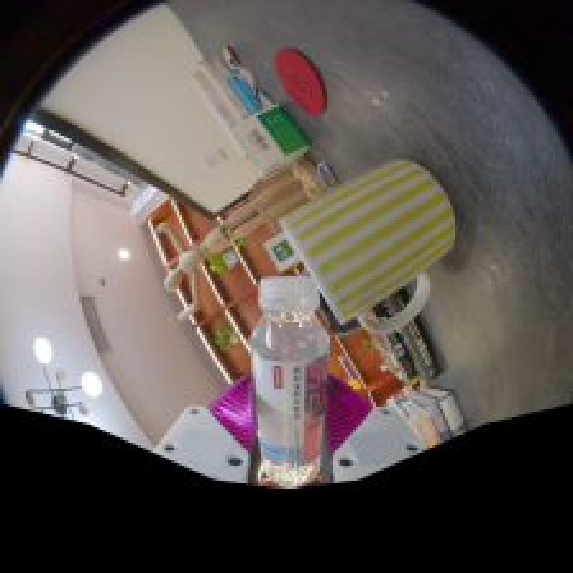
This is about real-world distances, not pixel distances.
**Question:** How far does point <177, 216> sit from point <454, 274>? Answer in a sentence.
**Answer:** The estimated distance from point <177, 216> to point <454, 274> is 2.76 meters.

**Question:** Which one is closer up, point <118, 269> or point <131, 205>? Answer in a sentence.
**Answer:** Of point <118, 269> and point <131, 205>, the shallower in depth is point <118, 269>.

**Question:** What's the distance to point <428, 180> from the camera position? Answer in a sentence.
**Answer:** The depth of point <428, 180> is 0.10 meters.

